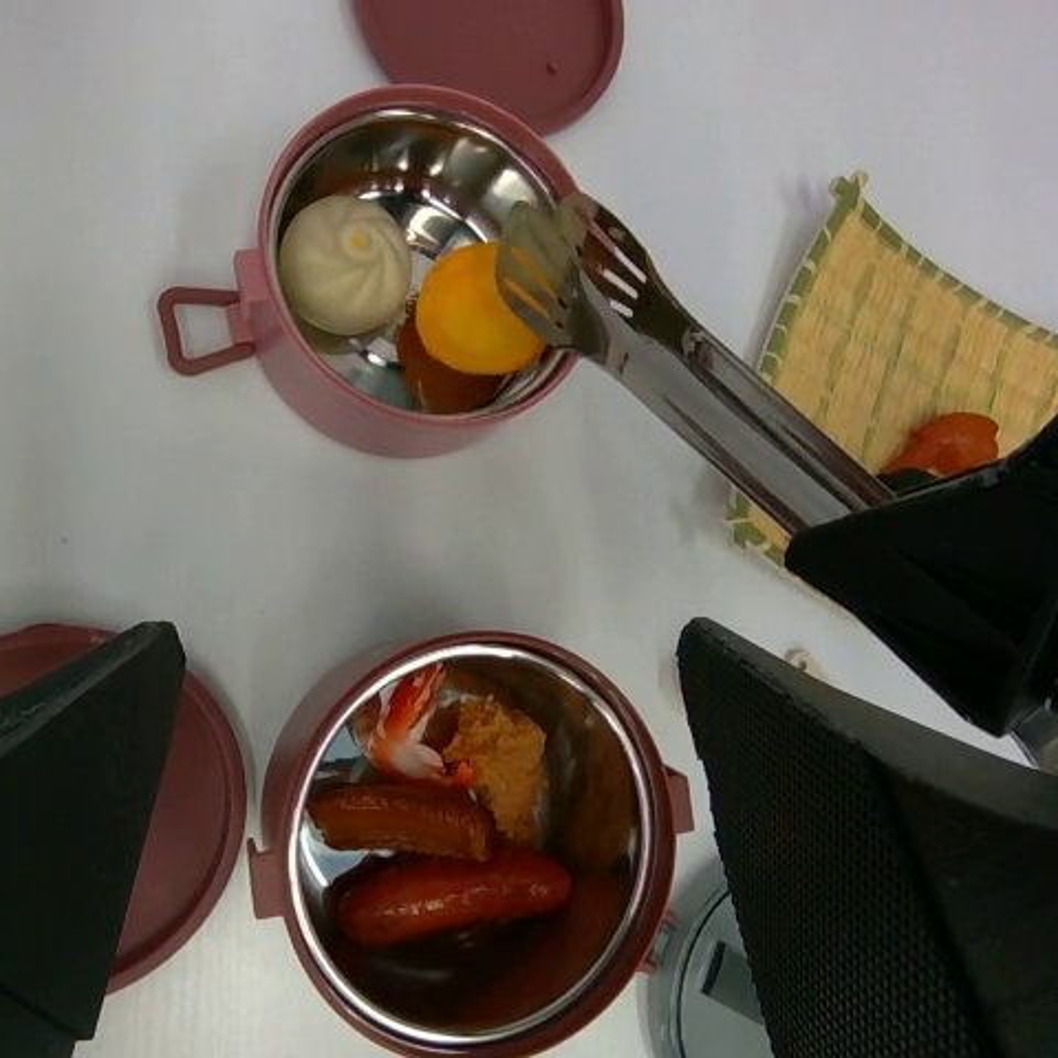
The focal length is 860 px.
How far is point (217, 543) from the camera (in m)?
0.37
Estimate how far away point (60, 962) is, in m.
0.10
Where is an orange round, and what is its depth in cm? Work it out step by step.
Pixel: (472, 331)
Opposite edges: (442, 258), (498, 373)
Size in pixels = sqrt((498 - 442)^2 + (373 - 258)^2) = 128 px
Real size ≈ 5.6 cm
Distance from the camera = focal length * real size / size in pixels = 860 * 5.6 / 128 = 37.6 cm
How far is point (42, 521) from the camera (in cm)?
35.3
